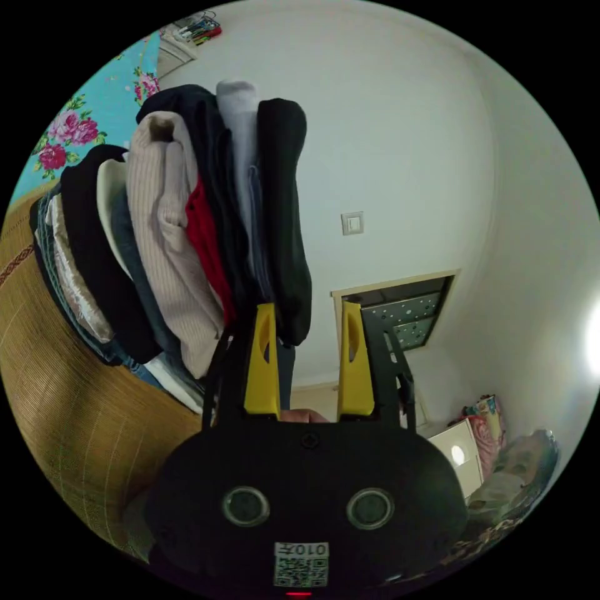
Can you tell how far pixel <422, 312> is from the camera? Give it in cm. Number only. 249.7
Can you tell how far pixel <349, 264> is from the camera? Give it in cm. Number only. 187.8
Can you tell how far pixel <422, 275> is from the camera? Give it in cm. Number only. 192.0
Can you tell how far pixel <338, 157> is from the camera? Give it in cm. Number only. 113.6
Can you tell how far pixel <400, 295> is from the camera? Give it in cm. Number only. 227.3
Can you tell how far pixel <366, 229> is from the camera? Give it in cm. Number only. 159.2
